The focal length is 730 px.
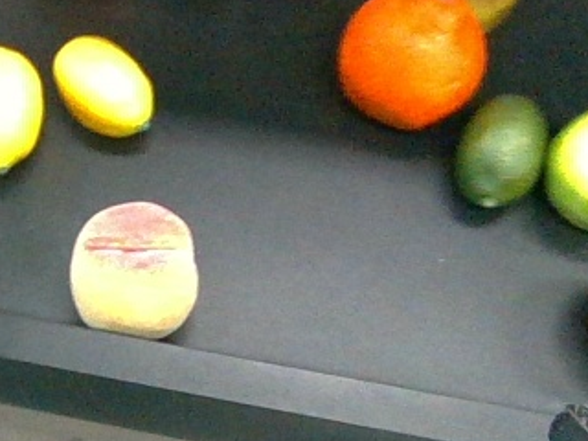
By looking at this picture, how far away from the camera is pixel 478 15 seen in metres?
0.571

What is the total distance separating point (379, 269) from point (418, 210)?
0.055 metres

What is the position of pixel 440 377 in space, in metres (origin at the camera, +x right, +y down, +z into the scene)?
(0.087, 0.096, 0.455)

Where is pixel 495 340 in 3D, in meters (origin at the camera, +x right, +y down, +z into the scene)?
(0.123, 0.076, 0.473)

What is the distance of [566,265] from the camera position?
0.508 metres

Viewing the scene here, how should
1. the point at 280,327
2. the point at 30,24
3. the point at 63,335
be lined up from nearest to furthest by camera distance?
the point at 63,335, the point at 280,327, the point at 30,24

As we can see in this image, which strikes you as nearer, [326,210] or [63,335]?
[63,335]

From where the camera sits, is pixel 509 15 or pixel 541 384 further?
pixel 509 15

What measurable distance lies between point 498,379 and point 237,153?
22.5 cm

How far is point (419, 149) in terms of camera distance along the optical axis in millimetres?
540

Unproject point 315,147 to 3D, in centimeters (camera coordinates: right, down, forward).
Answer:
(1.3, -5.1, 52.9)

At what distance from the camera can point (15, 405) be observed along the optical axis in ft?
1.368

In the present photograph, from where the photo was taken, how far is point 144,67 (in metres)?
0.547

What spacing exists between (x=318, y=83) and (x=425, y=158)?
9.7cm

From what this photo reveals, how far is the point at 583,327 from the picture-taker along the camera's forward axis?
0.486 meters

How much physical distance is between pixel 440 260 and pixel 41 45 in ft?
1.089

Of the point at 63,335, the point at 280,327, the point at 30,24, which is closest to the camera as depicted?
the point at 63,335

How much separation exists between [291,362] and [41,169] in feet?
0.706

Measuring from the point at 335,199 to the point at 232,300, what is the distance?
105 millimetres

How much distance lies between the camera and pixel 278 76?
0.558m

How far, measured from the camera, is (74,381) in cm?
37.7

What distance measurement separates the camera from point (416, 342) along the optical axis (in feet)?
1.525

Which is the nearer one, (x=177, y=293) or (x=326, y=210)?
(x=177, y=293)
